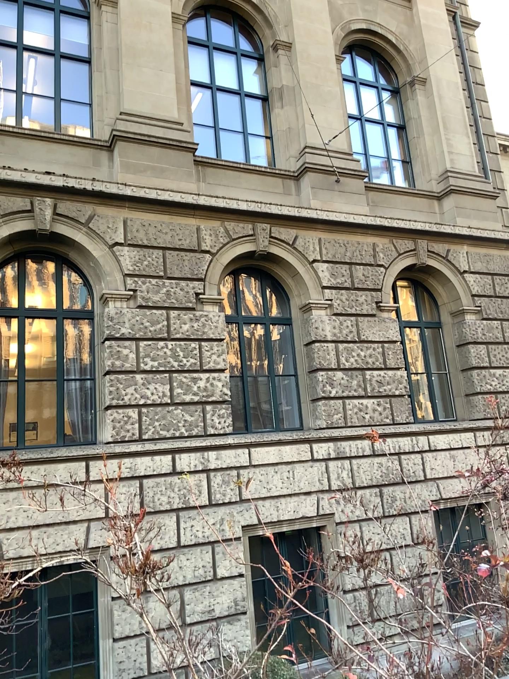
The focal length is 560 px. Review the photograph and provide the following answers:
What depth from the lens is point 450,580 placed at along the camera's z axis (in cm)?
240

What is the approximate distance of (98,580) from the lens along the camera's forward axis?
6.23 ft

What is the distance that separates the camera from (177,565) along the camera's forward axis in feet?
6.54

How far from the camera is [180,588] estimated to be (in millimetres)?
1982

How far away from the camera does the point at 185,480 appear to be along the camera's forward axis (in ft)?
6.84

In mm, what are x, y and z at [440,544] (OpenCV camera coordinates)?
(866, 980, 2605)

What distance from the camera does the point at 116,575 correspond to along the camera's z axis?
65.0 inches

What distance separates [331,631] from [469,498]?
1308 millimetres

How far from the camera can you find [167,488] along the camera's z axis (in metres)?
2.03

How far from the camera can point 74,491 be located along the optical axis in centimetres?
194

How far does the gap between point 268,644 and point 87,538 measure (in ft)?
2.38

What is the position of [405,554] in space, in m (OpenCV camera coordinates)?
(0.69, 1.01, 2.55)

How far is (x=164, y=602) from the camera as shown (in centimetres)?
194

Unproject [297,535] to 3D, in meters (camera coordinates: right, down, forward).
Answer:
(0.23, 1.07, 2.95)
